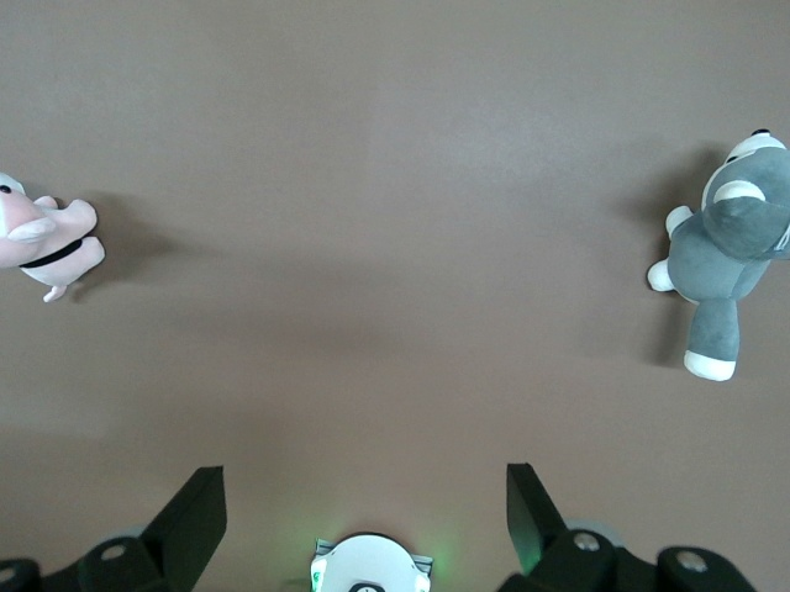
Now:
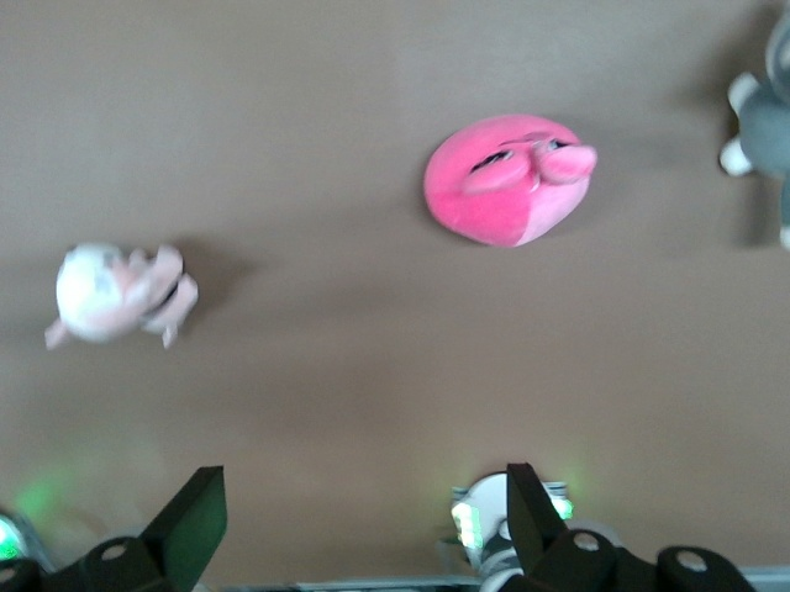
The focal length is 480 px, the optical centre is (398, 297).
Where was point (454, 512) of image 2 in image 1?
[314, 568]
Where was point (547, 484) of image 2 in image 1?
[415, 556]
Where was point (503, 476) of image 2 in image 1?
[373, 538]
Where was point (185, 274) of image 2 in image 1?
[94, 235]
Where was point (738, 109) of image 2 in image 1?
[672, 232]
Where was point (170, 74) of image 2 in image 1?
[147, 28]
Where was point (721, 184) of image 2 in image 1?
[644, 296]
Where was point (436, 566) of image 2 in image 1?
out of view
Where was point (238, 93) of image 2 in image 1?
[212, 69]
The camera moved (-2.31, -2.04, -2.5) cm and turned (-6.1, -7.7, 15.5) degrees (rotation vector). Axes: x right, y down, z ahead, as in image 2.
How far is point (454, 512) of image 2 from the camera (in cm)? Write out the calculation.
In image 1: (314, 568)
Lens distortion: small
Without the rotation = (314, 568) rotated by (6.1, 7.7, -15.5) degrees = (445, 507)
Shift in x = 445 − 454 = -9 px, too small to triangulate
Depth by eye ≈ 81.0 cm
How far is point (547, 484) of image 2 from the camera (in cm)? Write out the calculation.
In image 1: (415, 556)
Lens distortion: small
Without the rotation = (415, 556) rotated by (6.1, 7.7, -15.5) degrees = (538, 477)
Shift in x = 538 − 547 = -9 px, too small to triangulate
Depth by eye ≈ 78.4 cm
